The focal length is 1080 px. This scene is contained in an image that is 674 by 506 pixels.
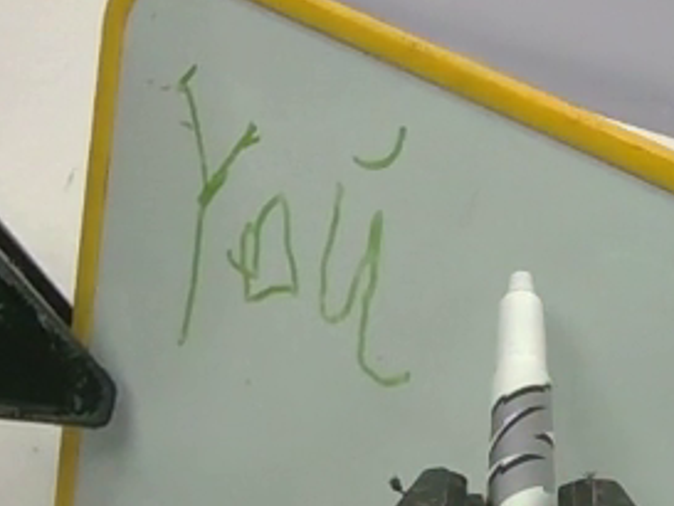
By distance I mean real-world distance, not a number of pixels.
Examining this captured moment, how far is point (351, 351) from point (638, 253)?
0.076 m

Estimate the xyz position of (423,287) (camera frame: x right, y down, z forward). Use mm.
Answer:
(19, 7, 231)

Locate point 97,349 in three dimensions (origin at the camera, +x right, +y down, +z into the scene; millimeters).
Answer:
(-62, 26, 302)

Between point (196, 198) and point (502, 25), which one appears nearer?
point (196, 198)

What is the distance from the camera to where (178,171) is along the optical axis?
273mm

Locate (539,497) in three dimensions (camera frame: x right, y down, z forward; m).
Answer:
(0.026, 0.031, 0.133)

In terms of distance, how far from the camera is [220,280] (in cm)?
27.0

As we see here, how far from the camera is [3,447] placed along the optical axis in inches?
19.53

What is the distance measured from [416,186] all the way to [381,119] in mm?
16

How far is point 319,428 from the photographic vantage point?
0.256 m

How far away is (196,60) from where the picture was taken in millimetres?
264

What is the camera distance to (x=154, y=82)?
10.72 inches

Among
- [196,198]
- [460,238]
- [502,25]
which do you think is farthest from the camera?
[502,25]

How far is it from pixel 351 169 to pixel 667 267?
76 mm

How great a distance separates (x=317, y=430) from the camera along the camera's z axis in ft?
0.841

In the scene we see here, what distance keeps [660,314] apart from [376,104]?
0.252ft

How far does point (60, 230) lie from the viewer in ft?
1.982

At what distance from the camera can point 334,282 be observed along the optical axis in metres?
0.247

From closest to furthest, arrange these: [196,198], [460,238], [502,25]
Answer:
[460,238], [196,198], [502,25]

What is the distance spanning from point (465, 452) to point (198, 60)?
11.0 cm

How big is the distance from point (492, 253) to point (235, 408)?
0.087m

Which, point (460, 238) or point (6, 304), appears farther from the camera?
point (6, 304)
